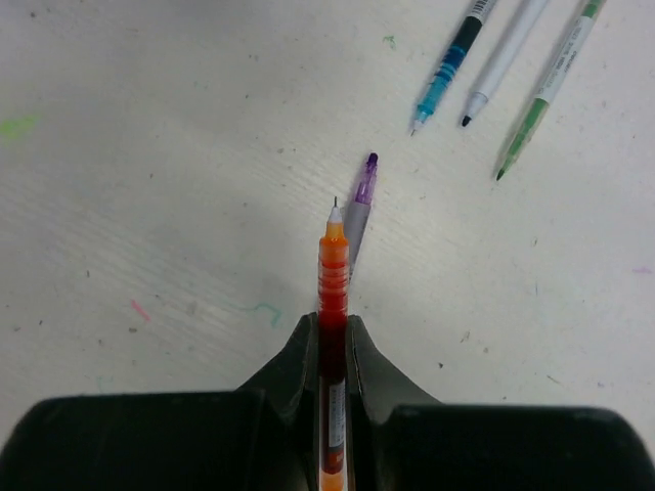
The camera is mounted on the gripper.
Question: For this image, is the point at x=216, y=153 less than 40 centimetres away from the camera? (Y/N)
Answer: Y

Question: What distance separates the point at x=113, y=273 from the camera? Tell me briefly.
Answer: Close to 18.6 centimetres.

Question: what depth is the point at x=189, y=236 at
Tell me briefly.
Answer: Approximately 19.0 centimetres.

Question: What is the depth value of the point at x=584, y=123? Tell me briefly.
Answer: Around 21.7 centimetres.

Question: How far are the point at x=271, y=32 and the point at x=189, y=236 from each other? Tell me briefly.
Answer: The distance is about 10.3 centimetres.

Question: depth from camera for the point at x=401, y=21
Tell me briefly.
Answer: It's 19.5 centimetres away.

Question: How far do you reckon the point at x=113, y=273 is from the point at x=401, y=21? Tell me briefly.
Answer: 18.4 centimetres or so.

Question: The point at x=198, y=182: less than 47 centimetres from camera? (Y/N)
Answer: Y

